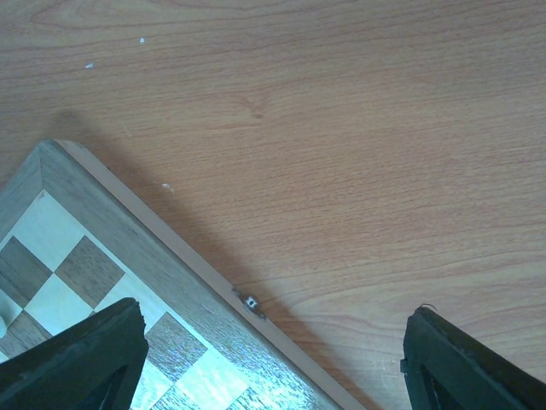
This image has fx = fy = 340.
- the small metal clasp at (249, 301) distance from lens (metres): 0.197
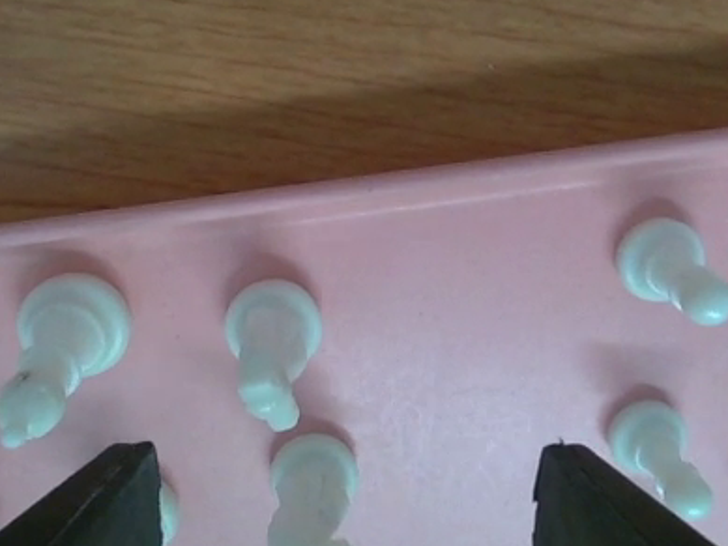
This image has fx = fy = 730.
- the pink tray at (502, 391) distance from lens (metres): 0.150
